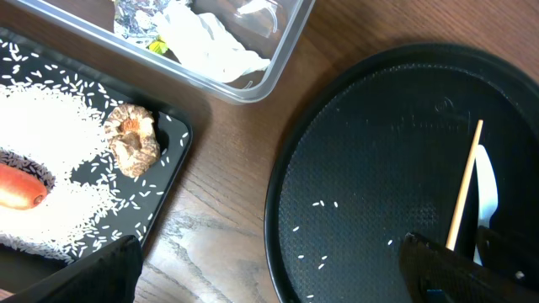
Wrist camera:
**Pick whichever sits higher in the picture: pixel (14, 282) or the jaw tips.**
The jaw tips.

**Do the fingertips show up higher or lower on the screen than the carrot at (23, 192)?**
Lower.

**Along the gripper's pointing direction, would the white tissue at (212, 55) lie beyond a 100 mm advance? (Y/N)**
Y.

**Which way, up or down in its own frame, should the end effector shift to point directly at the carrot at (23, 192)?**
down

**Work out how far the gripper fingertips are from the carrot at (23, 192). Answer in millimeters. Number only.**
246

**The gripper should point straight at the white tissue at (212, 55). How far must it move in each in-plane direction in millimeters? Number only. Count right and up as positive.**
(-53, 42)

